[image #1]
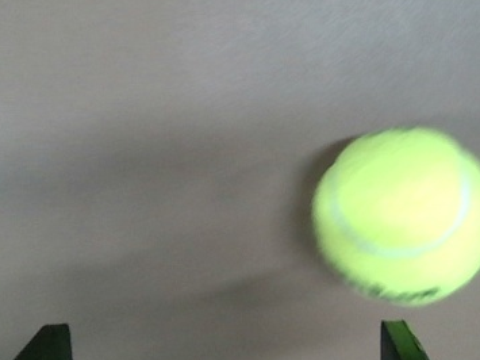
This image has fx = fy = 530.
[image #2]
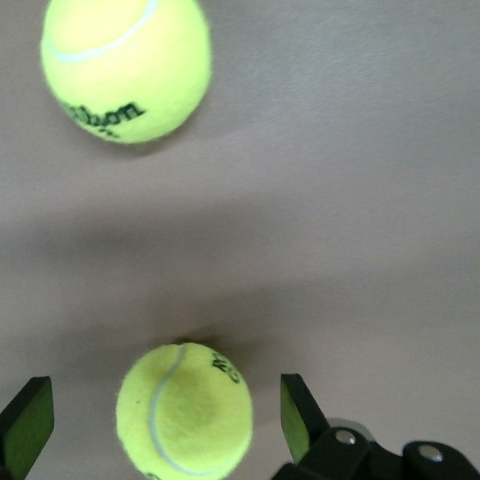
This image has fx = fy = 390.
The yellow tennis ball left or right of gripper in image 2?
left
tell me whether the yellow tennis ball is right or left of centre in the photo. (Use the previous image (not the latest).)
right
